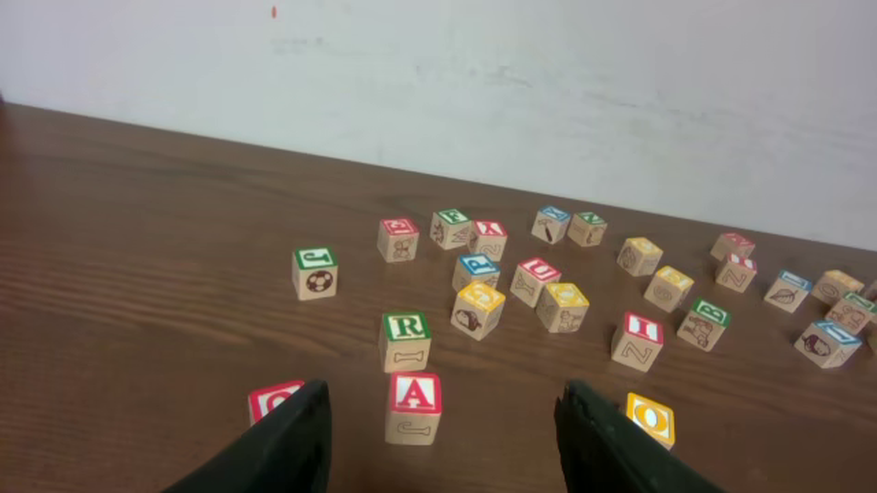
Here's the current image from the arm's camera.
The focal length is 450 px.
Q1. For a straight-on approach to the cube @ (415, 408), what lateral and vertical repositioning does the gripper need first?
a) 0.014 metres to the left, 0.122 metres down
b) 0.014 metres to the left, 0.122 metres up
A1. a

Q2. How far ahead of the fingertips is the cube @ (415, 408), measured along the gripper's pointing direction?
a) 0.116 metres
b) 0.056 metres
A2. a

